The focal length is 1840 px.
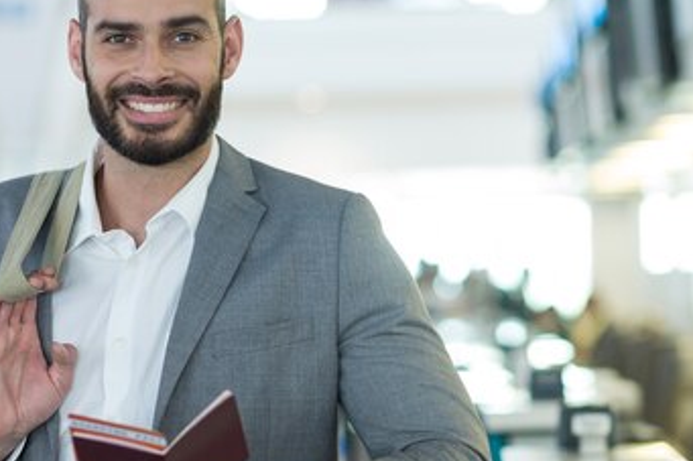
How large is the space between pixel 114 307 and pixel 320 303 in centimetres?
25

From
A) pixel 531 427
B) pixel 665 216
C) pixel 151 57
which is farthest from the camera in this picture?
pixel 665 216

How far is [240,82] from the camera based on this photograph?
18.9 m

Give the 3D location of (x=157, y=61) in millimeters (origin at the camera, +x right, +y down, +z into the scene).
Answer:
(-223, -199, 2202)

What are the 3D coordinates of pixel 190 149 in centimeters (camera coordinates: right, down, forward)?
(-19, -10, 225)

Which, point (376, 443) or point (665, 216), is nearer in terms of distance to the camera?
point (376, 443)

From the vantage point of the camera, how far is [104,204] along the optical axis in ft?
7.83

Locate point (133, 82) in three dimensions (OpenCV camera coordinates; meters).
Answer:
(-0.25, -0.18, 2.21)

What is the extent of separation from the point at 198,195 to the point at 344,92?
17.1 m

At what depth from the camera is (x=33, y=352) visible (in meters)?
2.21

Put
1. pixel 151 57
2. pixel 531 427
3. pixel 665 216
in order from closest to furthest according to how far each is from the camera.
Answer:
pixel 151 57
pixel 531 427
pixel 665 216

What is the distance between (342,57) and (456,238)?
16.3 ft

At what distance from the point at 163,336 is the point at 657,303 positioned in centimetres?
1740

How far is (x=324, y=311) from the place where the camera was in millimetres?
2254

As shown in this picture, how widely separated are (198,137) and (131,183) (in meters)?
0.14

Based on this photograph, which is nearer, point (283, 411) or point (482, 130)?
point (283, 411)

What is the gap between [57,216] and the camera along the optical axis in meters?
2.31

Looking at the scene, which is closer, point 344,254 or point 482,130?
point 344,254

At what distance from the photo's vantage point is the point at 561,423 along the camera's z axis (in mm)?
3720

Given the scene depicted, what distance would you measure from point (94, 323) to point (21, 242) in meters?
0.14

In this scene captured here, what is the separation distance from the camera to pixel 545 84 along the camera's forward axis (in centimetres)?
1550

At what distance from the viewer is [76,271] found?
2338 millimetres

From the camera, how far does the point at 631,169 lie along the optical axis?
16186 mm
